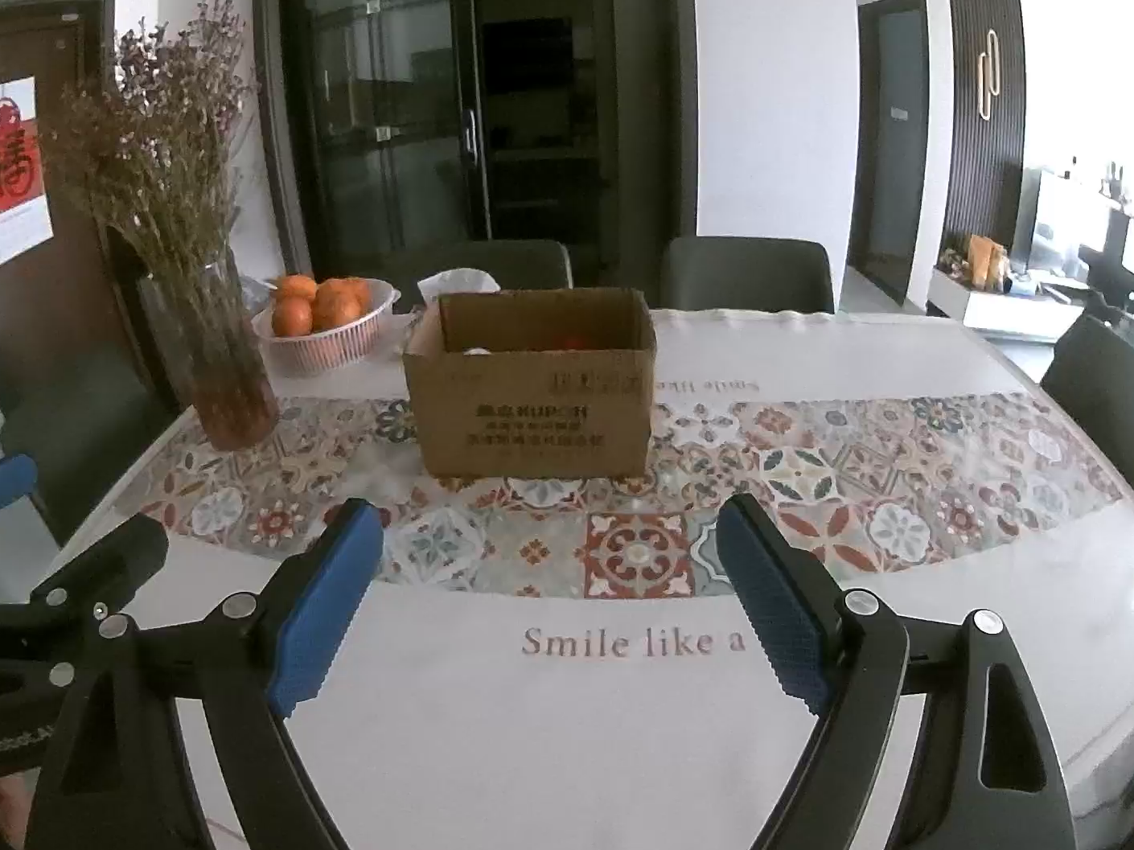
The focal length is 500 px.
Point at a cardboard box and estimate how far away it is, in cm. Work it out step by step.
Location: (537, 407)
Edges: (408, 383), (653, 383)
Span in the image = 653 - 408 = 245 px
Physical span ~ 22.8 cm
Distance from the camera = focal length * physical span / span in the image = 500 * 22.8 / 245 = 46.5 cm
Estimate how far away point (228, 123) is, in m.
0.437
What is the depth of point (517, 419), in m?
0.467
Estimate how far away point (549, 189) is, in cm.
179.5
